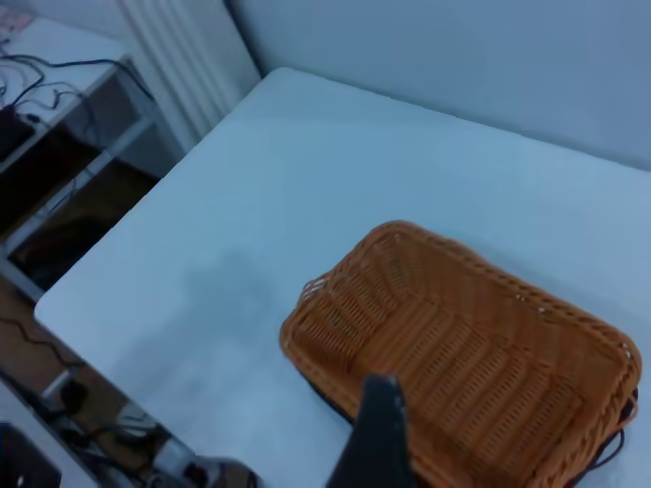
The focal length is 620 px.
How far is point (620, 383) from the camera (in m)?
0.49
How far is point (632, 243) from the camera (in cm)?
72.2
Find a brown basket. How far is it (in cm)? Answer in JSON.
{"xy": [478, 356], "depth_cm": 64.9}
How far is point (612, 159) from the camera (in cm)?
81.9
